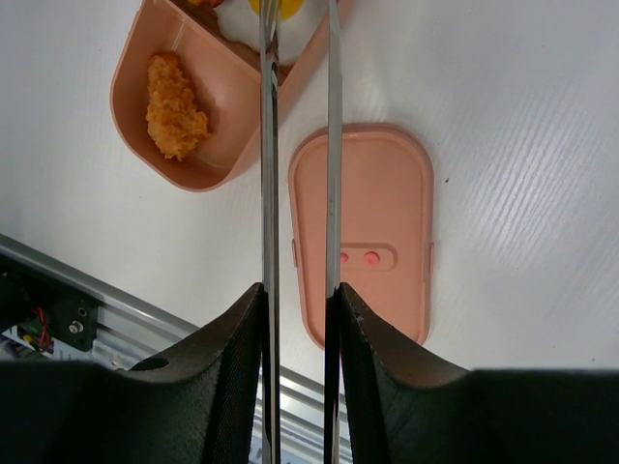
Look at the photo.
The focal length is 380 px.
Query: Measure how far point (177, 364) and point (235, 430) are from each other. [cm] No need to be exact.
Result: They're about 2 centimeters apart.
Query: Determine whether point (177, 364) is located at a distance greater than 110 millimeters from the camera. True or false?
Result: false
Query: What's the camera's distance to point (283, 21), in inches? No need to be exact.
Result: The depth is 9 inches.
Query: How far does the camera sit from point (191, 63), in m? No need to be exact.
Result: The depth is 0.27 meters.
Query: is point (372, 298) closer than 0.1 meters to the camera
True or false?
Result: false
